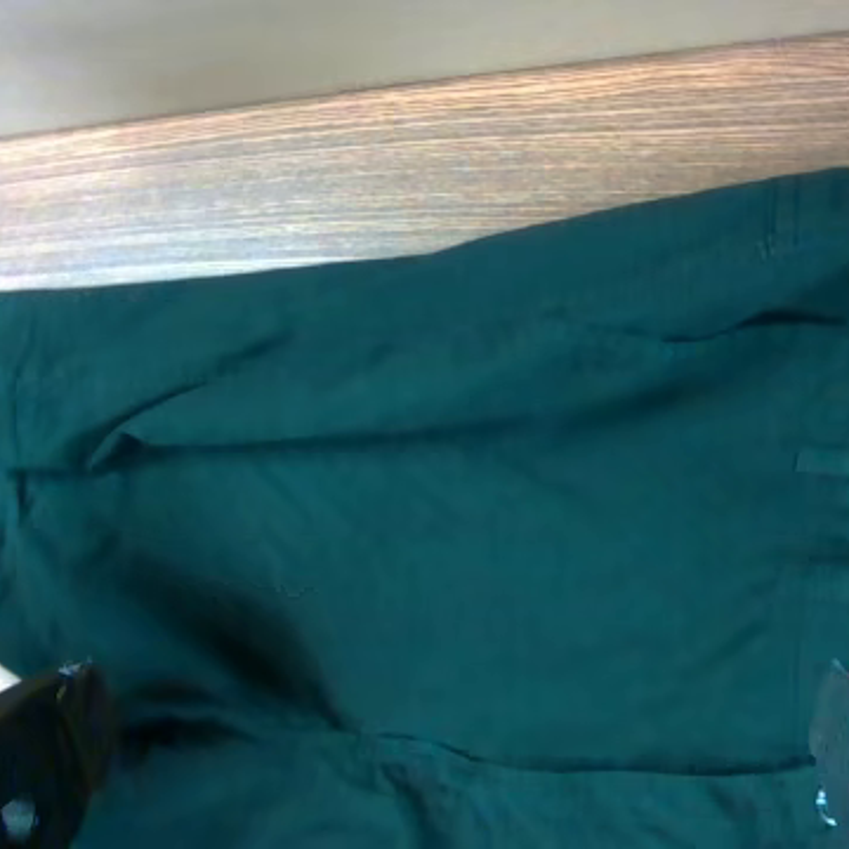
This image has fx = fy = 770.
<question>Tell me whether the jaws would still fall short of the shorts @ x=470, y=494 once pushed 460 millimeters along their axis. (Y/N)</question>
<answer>N</answer>
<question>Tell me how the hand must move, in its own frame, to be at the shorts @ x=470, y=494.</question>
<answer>right 2 millimeters, down 102 millimeters and forward 230 millimeters</answer>
